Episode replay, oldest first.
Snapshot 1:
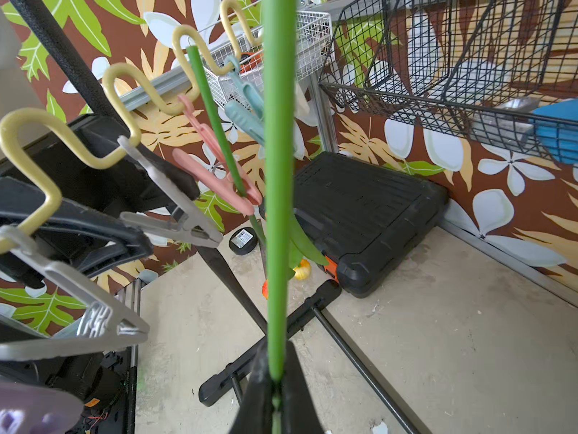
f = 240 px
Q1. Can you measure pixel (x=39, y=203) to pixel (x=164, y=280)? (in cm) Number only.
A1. 65.1

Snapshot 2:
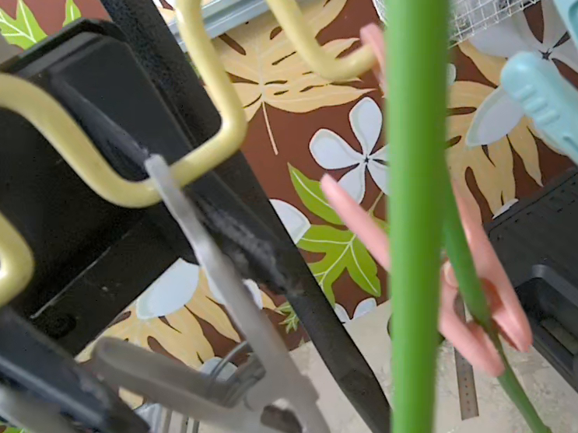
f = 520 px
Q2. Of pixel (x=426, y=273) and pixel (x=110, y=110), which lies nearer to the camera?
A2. pixel (x=426, y=273)

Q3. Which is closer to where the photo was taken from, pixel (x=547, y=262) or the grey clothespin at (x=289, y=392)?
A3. grey clothespin at (x=289, y=392)

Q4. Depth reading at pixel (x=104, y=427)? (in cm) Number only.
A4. 10.6

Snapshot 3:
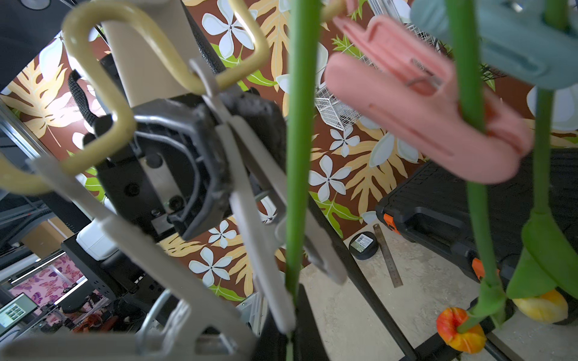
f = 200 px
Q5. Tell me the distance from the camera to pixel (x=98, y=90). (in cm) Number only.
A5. 6.6

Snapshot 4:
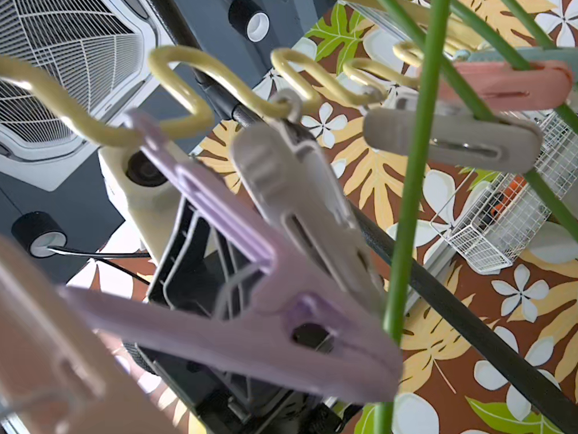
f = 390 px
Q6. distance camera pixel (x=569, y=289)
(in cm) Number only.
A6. 59.6

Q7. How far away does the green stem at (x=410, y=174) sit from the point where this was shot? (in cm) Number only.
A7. 9.4

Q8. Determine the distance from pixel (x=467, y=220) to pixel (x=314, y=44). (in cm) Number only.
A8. 50.0

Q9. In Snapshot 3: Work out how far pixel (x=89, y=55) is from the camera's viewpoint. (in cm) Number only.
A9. 6.2

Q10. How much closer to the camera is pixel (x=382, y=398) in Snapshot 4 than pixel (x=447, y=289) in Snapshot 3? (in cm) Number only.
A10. 28.2

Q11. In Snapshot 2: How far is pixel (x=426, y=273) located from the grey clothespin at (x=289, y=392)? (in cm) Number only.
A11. 9.2

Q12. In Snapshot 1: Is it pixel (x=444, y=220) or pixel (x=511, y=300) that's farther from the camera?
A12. pixel (x=444, y=220)

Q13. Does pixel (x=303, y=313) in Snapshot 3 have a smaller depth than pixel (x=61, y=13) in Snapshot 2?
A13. yes

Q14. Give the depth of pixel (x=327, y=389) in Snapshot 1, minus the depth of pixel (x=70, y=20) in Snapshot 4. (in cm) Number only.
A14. -134.9

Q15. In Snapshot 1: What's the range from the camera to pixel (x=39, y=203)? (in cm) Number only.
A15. 10.8

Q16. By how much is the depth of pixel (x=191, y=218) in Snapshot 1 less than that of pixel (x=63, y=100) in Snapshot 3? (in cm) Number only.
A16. 42.8

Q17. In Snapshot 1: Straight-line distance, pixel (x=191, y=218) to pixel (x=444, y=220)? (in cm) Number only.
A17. 56.7

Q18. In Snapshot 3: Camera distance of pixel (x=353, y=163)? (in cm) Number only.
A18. 66.5

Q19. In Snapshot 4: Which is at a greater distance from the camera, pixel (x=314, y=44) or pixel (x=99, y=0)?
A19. pixel (x=99, y=0)

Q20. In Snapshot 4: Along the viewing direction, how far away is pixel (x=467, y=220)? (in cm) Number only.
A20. 66.2

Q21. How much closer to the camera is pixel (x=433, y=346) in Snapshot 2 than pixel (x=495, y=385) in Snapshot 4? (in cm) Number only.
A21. 53.7

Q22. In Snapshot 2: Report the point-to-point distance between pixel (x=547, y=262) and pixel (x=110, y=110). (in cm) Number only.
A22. 49.3

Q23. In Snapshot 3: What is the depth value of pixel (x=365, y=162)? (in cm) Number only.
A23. 66.6

